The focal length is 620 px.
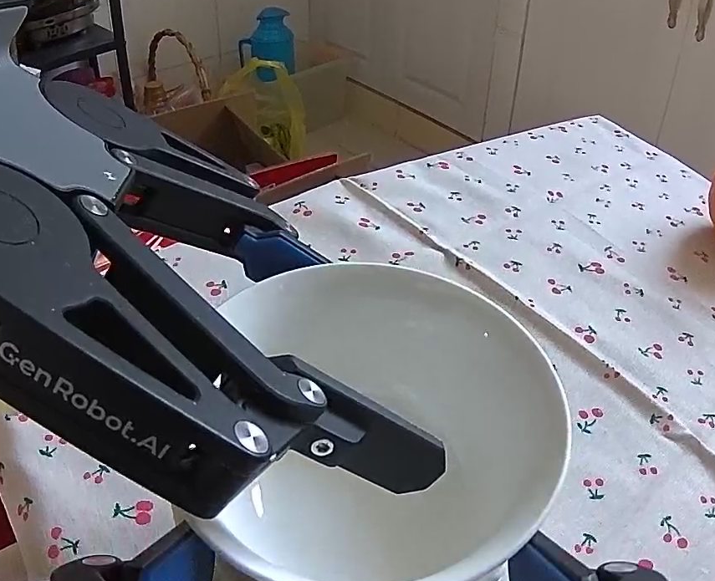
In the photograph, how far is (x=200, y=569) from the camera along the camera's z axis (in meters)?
0.115

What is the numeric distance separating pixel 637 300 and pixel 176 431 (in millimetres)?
341

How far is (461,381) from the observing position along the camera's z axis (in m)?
0.170

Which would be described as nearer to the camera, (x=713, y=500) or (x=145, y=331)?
(x=145, y=331)

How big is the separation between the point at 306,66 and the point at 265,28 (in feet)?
0.814

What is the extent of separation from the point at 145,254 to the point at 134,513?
0.544ft

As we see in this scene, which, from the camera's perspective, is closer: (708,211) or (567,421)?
(567,421)

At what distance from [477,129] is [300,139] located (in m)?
0.460

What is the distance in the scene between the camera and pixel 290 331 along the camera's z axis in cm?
17.3

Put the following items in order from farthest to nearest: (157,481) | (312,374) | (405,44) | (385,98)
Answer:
(385,98), (405,44), (312,374), (157,481)

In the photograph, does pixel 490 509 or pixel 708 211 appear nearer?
pixel 490 509

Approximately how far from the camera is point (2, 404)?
11.10 inches

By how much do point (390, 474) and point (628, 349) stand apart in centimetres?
24.7

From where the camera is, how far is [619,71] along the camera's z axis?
112.6 cm

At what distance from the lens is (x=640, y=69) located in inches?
42.65

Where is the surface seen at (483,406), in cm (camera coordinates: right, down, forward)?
(3.4, 3.1, 16.3)

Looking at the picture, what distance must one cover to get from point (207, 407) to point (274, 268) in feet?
0.300

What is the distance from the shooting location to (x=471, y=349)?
0.171m

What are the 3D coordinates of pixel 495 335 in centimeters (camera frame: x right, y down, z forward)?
(3.8, 1.2, 16.8)

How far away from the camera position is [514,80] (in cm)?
136.7

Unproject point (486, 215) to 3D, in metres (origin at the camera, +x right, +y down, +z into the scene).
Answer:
(0.090, -0.054, 0.433)

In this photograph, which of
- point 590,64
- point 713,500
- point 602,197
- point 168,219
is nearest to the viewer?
point 168,219

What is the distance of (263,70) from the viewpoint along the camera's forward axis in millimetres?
1354
